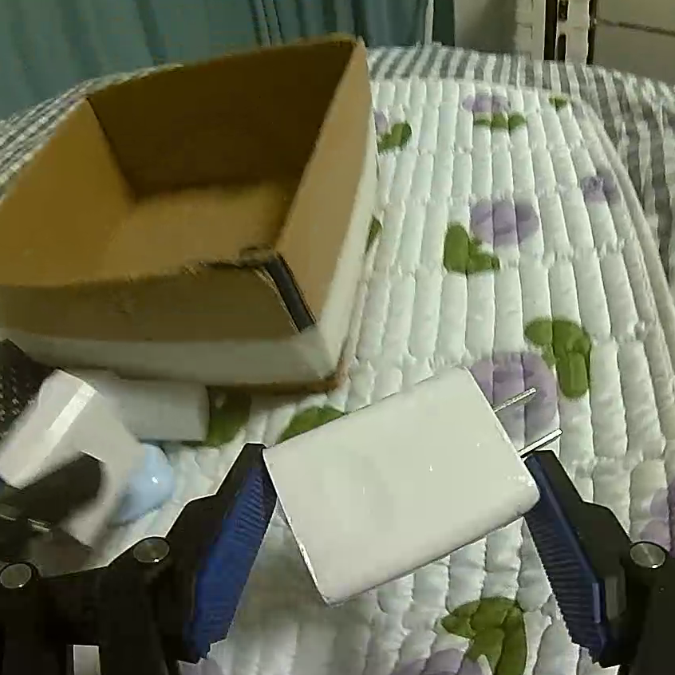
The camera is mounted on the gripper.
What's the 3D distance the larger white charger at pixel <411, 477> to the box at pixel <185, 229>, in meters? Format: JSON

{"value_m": 0.303}

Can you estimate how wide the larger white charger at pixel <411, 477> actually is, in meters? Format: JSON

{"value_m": 0.052}

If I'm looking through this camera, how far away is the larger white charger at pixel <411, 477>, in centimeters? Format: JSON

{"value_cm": 10.3}

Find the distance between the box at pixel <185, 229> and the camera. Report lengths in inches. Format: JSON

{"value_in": 13.3}

